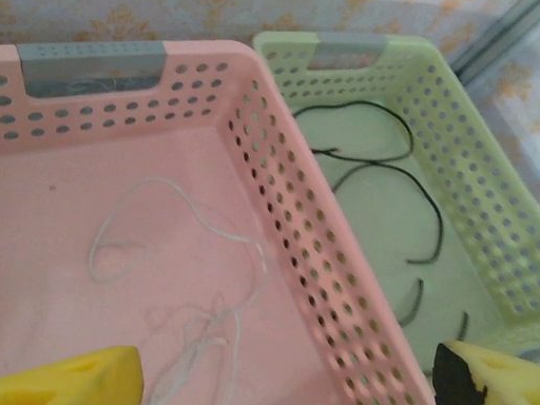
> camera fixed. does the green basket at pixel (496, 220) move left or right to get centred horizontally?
Left
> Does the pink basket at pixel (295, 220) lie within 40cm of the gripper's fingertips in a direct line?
Yes
